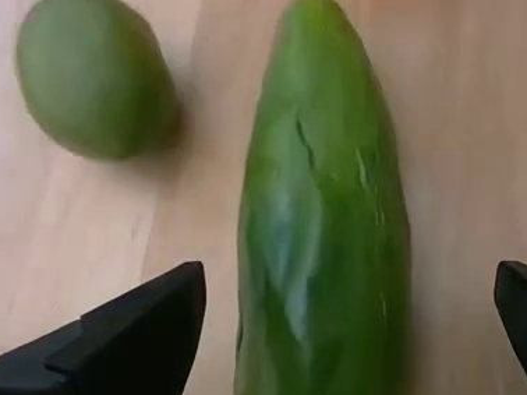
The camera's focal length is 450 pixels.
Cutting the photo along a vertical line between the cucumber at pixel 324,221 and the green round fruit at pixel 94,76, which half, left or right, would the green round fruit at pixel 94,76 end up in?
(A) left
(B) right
(A) left
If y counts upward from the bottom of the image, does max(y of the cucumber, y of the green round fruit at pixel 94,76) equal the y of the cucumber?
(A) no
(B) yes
(A) no
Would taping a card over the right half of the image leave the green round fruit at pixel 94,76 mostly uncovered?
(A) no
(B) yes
(B) yes
